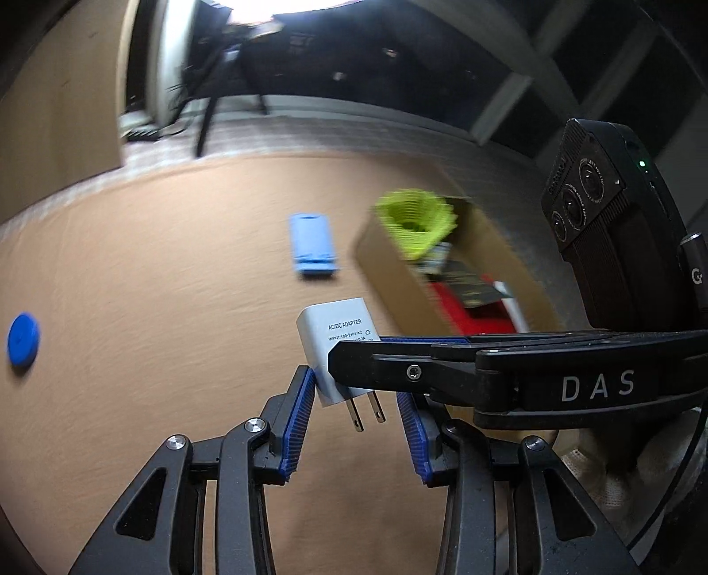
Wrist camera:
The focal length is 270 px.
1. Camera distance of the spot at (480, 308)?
0.227 m
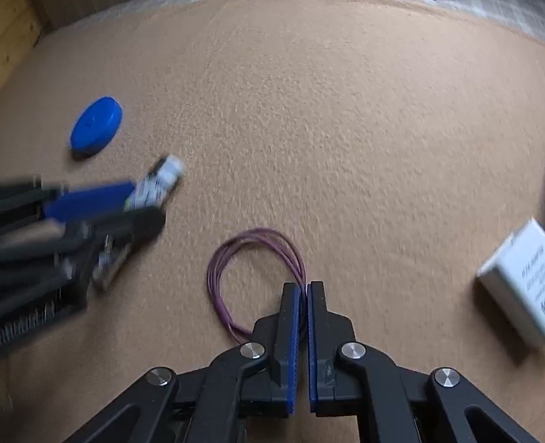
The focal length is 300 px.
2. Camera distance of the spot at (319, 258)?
0.134 m
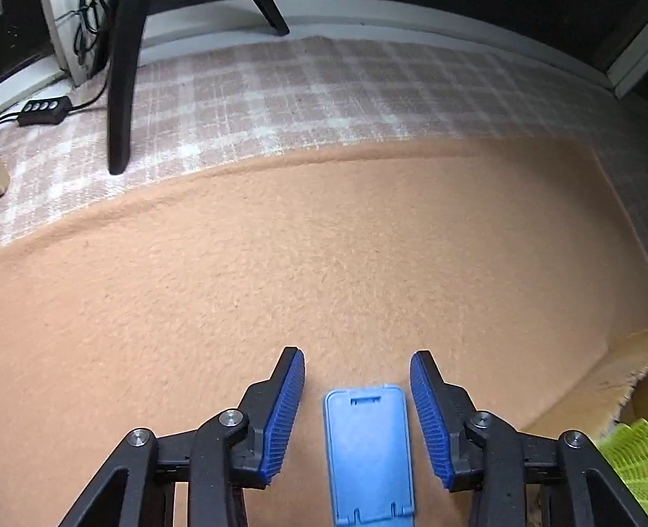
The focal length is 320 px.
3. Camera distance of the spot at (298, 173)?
0.202 m
